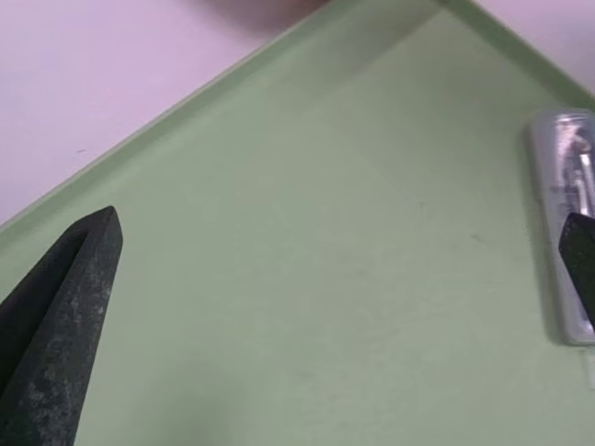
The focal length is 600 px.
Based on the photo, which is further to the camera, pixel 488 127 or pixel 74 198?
pixel 488 127

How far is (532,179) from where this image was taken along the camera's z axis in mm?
315

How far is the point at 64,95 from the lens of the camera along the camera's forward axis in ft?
1.070

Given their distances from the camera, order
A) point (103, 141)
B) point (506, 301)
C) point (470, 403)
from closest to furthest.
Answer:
point (470, 403)
point (506, 301)
point (103, 141)

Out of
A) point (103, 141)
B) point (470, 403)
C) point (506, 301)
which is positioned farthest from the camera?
point (103, 141)

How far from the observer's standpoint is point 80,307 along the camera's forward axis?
9.8 centimetres

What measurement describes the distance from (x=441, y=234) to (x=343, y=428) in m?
0.108

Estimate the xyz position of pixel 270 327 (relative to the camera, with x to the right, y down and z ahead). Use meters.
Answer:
(-0.012, 0.049, 0.273)

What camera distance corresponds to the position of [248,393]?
26.0 cm

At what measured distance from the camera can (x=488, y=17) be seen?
0.354m

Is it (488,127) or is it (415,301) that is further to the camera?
(488,127)

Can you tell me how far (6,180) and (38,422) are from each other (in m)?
0.253

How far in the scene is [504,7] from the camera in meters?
0.375

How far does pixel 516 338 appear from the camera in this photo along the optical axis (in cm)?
27.9

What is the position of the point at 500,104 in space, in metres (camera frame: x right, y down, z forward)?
(0.115, -0.067, 0.338)

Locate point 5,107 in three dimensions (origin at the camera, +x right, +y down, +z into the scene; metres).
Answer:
(-0.159, -0.063, 0.321)

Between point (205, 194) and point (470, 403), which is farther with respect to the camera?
point (205, 194)

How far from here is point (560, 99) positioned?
13.43 inches

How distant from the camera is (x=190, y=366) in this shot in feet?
0.863

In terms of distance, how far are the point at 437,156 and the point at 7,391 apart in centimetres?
27.5

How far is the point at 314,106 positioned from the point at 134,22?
0.120m

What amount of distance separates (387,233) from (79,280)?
0.217m

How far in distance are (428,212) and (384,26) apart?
0.126m
